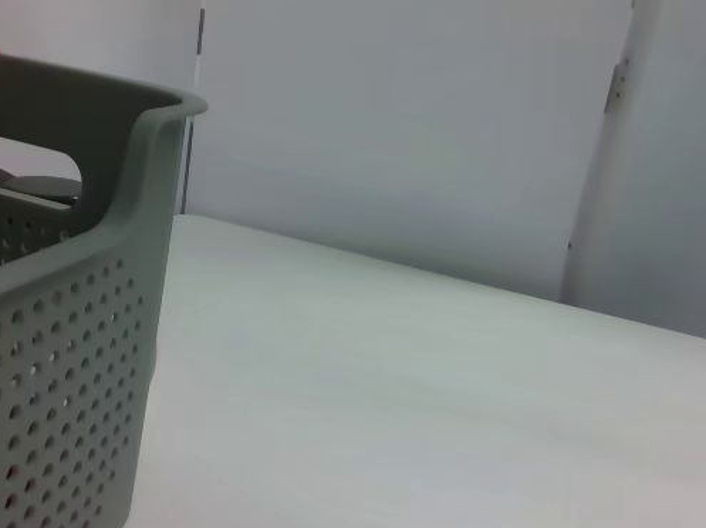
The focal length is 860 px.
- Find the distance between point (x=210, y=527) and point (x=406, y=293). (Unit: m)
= 0.412
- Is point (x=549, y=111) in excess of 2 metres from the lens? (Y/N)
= N
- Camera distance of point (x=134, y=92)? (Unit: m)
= 0.368
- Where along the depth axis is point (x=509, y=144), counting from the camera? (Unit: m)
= 0.838
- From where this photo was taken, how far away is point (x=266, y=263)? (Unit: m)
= 0.797
